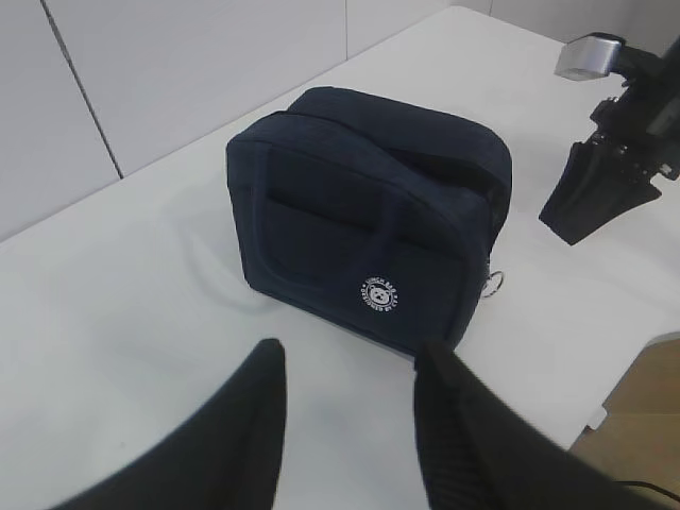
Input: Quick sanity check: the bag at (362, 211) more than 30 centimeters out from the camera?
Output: Yes
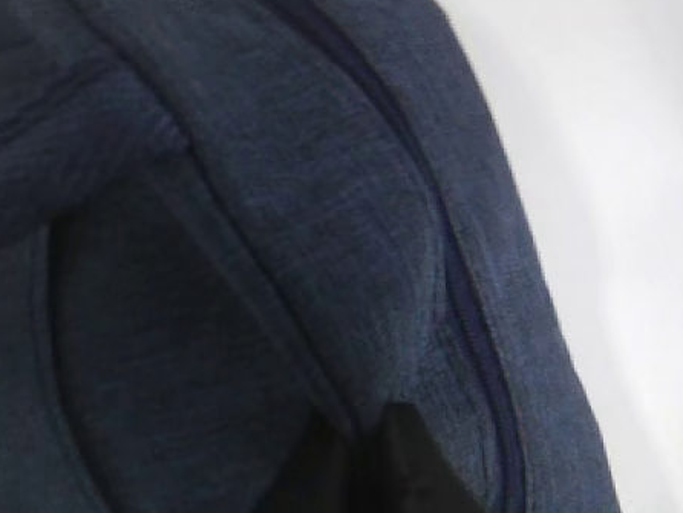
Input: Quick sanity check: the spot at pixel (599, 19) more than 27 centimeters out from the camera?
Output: Yes
